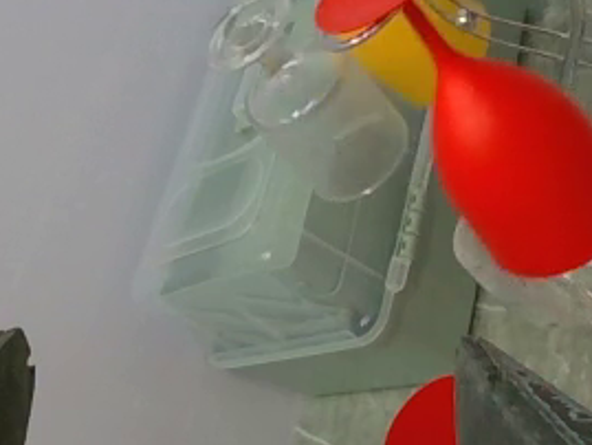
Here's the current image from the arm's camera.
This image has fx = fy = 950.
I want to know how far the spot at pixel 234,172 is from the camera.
756 mm
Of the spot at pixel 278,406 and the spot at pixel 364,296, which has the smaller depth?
The spot at pixel 364,296
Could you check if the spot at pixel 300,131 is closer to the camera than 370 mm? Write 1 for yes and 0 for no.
0
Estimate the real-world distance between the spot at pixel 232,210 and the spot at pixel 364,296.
123 mm
